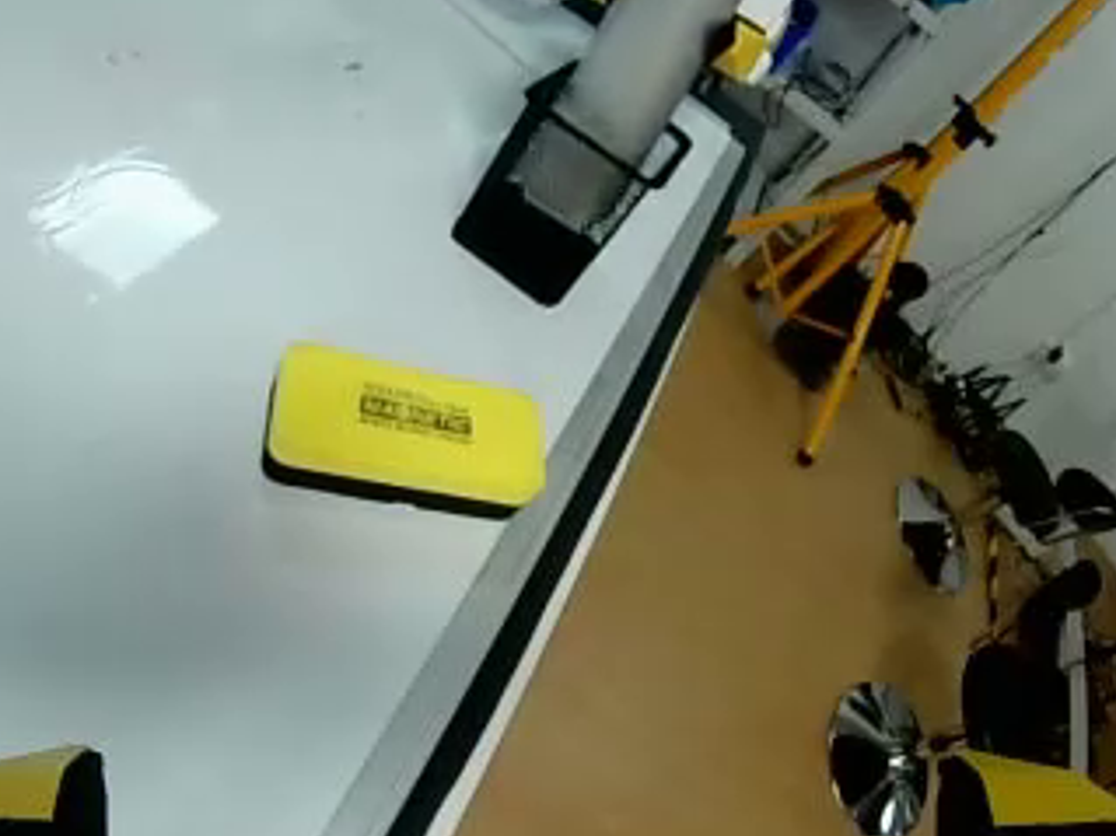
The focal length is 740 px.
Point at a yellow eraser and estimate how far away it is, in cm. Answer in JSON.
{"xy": [369, 428], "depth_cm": 27.2}
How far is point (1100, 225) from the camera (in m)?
1.856
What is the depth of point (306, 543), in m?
0.264
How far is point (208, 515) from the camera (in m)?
0.250
